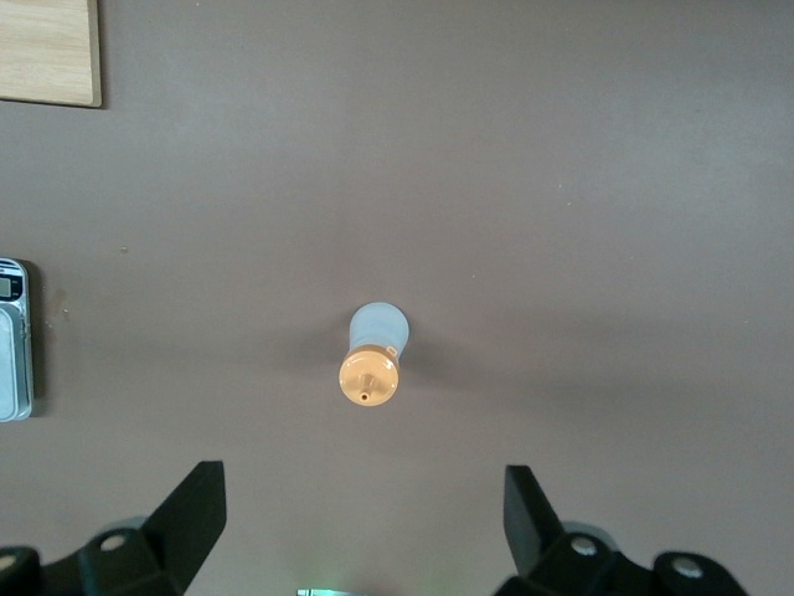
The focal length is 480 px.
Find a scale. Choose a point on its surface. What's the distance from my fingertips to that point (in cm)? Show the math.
Where the fingertips would meet: at (368, 475), depth ~ 16.4 cm
Scale: at (15, 304), depth ~ 55.9 cm
Ahead = object depth - fingertip depth = 55.9 - 16.4 = 39.5 cm
Right of the fingertips ~ -44.1 cm
Down from the fingertips ~ -5.4 cm
Distance = sqrt(ahead**2 + right**2 + down**2) = sqrt(39.5**2 + (-44.1)**2 + (-5.4)**2) = 59.4 cm
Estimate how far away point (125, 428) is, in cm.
61.7
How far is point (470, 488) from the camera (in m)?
0.627
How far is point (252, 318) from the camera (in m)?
0.581
